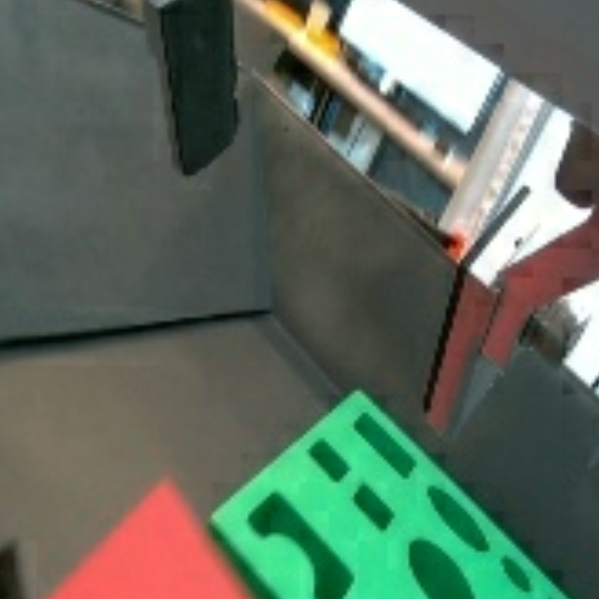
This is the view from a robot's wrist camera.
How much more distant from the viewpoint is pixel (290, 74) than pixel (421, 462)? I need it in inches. 70.6 inches
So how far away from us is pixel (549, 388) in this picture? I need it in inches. 20.3 inches
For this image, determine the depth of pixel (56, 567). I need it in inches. 11.4 inches
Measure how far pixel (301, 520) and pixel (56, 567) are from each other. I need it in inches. 5.5 inches
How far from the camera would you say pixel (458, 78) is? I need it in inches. 58.0 inches
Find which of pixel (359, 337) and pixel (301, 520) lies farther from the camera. pixel (359, 337)
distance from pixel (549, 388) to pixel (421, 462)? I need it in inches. 5.5 inches
